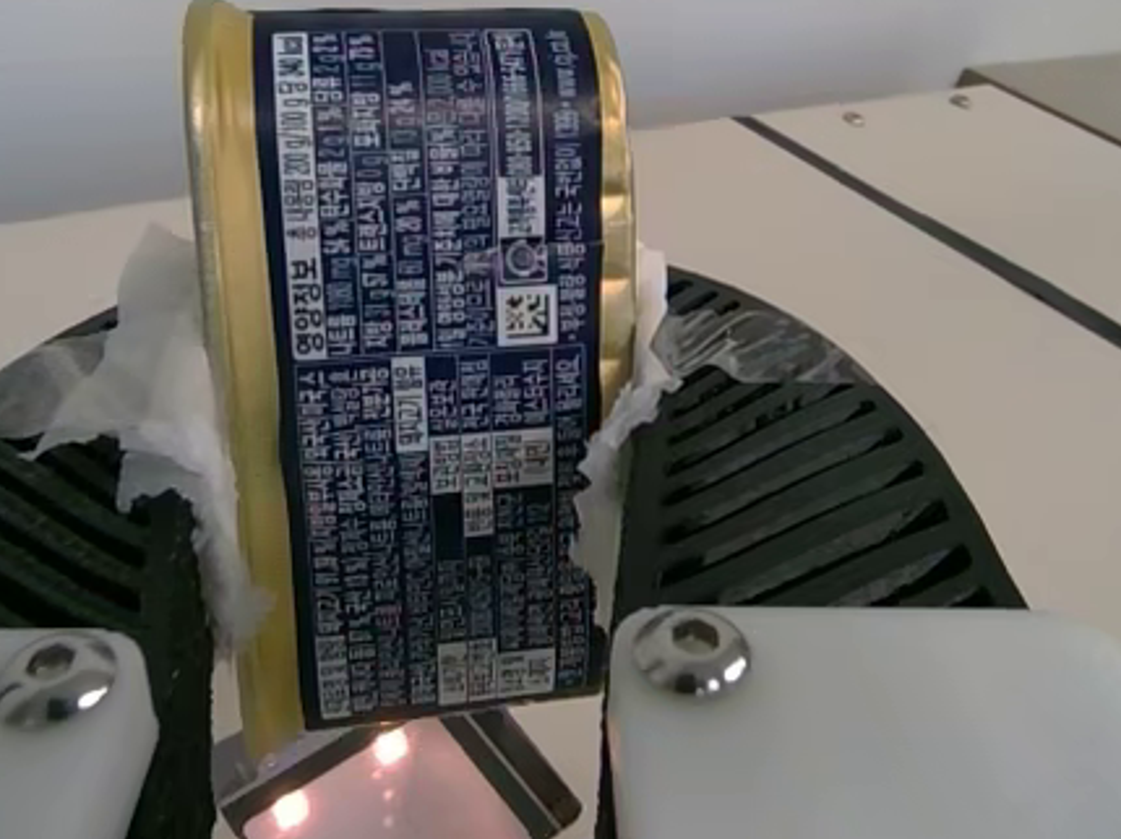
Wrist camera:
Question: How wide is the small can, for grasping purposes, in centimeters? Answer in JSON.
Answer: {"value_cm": 4.4}

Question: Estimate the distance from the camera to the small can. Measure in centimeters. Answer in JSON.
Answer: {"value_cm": 10.4}

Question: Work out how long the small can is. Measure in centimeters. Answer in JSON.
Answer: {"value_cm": 7.8}

